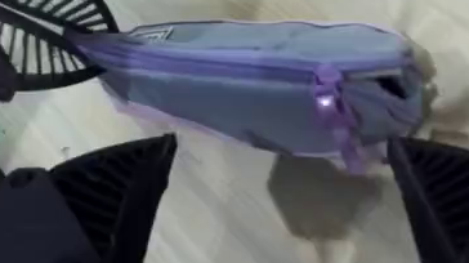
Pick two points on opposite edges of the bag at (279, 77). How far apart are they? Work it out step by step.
Actual size ≈ 18.6 cm
Opposite edges: (97, 33), (424, 113)
Size in the image = √((424 − 97)² + (113 − 33)²) = 337 px
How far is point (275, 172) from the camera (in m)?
0.33
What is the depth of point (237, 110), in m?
0.24
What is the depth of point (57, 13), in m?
0.26
